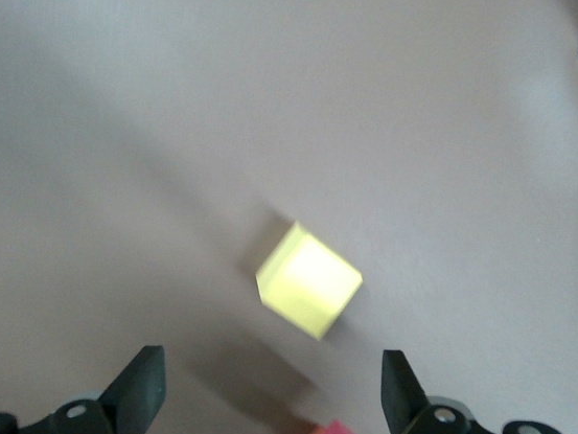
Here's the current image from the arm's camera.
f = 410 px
Q1. Distance of the yellow block at pixel (308, 279) from the lens?
[A] 59.3 cm
[B] 32.4 cm
[C] 108.4 cm
[D] 198.2 cm
A1. B

Q2. What depth would a depth sensor at the camera report for the point at (481, 428)?
[A] 19.6 cm
[B] 11.2 cm
[C] 3.7 cm
[D] 6.4 cm
A2. B

Q3. From the viewpoint of this shot, is the point at (2, 296) under 70 cm away?
[A] No
[B] Yes
A3. B

Q4. What is the distance between the point at (557, 360) and the yellow block at pixel (308, 279), measured point to point?
[A] 17.8 cm
[B] 32.7 cm
[C] 110.9 cm
[D] 60.3 cm
A4. B

Q5. Which has more distance from the camera: the point at (557, 360) or the point at (278, 234)?
[A] the point at (557, 360)
[B] the point at (278, 234)
A5. A

Q6. Looking at this photo, what's the depth of the point at (482, 249)?
[A] 137.7 cm
[B] 75.0 cm
[C] 22.2 cm
[D] 40.8 cm
A6. D

Q7. does the point at (486, 93) exceed 31 cm in distance from the camera
[A] No
[B] Yes
A7. B

Q8. How far does the camera sit from the point at (444, 209)?
[A] 24.0 cm
[B] 39.6 cm
[C] 65.6 cm
A8. B

